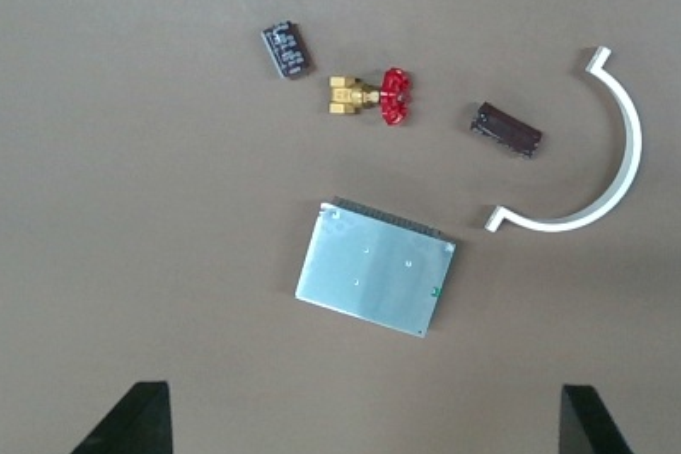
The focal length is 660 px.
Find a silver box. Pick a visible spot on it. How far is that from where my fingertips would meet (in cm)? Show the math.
Where the fingertips would meet: at (365, 421), depth ≈ 16.4 cm
Silver box: at (376, 267), depth ≈ 62.1 cm
Ahead = object depth − fingertip depth = 62.1 − 16.4 = 45.7 cm
Right of the fingertips ≈ -1.8 cm
Down from the fingertips ≈ 2.8 cm
Straight-line distance = √(ahead² + right² + down²) = √(45.7² + (-1.8)² + 2.8²) = 45.8 cm
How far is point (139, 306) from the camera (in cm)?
68.0
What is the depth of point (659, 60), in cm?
61.4
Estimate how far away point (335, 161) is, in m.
0.645
